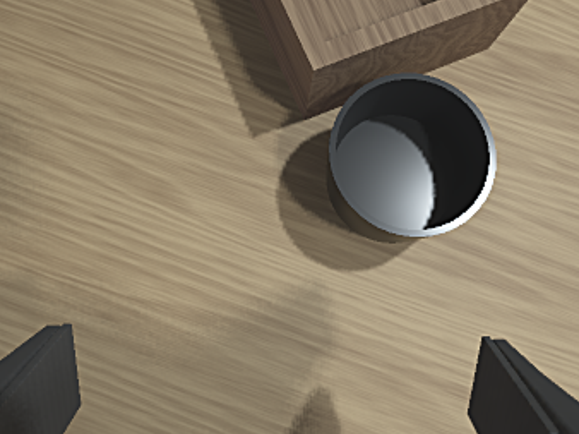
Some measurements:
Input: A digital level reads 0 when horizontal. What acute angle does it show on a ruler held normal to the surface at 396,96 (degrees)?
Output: 5°
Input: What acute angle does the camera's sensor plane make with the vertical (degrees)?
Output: 78°
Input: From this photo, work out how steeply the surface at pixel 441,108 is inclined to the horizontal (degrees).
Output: 85°
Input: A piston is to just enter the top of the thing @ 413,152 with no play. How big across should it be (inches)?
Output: 1.5 in
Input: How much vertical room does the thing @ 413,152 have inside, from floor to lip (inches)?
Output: 0.7 in
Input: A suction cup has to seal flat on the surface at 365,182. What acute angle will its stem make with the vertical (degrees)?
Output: 0°
